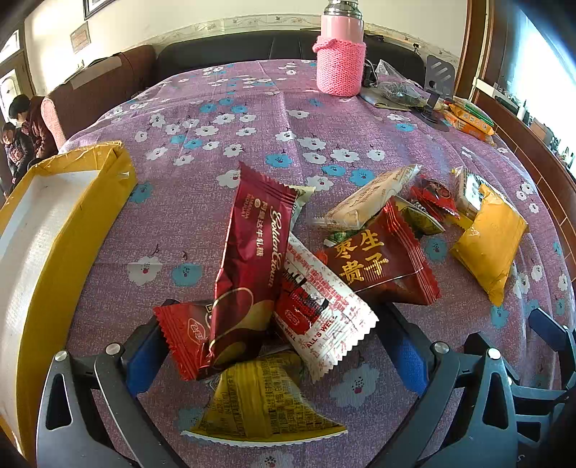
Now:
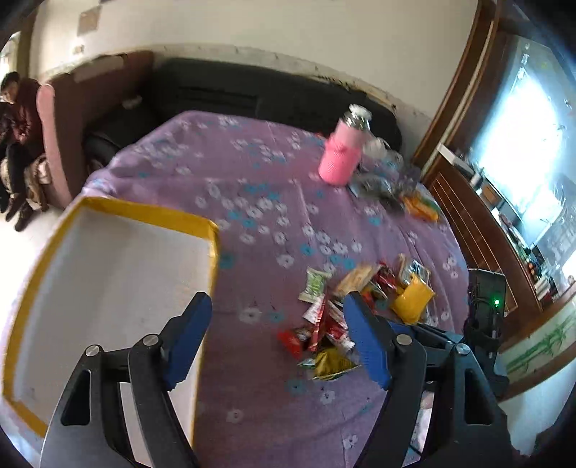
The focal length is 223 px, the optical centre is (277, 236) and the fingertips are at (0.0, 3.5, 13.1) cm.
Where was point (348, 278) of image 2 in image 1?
[355, 194]
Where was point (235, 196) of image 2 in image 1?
[185, 119]
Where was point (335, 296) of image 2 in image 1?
[321, 226]
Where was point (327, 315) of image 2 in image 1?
[280, 267]
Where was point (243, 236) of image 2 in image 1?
[179, 158]
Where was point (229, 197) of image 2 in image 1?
[176, 122]
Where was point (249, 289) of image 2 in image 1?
[156, 228]
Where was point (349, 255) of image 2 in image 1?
[362, 164]
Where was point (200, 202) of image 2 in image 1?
[140, 137]
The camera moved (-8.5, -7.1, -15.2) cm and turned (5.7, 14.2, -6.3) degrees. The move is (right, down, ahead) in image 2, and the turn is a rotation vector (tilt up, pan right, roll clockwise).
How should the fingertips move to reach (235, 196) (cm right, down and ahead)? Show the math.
Same point in image 1: (185, 119)
Lens distortion: too large to triangulate
Depth by eye ≈ 36.2 cm
Right of the camera ≈ -7.0 cm
Down from the camera ≈ -6.7 cm
From the fingertips = (right, down, depth) - fingertips = (-7.0, -6.7, 36.2) - (0.0, 3.5, 13.1) = (-7.0, -10.2, 23.1) cm
Would the fingertips close on that exact spot? no
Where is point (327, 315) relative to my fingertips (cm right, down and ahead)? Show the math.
Same point in image 1: (280, 267)
Lens distortion: small
Corrected for the turn = (280, 267) rotated by (-5.7, -14.2, 6.3) degrees = (218, 288)
Disparity in x = 218 - 327 = -109 px
Pixels from centre = 218 - 277 = -59 px
Depth = (focal length · move right - pixels from centre · move ahead) / disparity = (223 · (-8.5) - (-59) · (-15.2)) / (-109) = (-1895.5 - 896.8) / (-109) = -2792.3 / (-109) = 25.6 cm
Right of the camera ≈ 6.1 cm
Down from the camera ≈ 9.7 cm
From the fingertips = (right, down, depth) - fingertips = (6.1, 9.7, 25.6) - (0.0, 3.5, 13.1) = (6.1, 6.2, 12.5) cm
Would the fingertips close on that exact spot? no
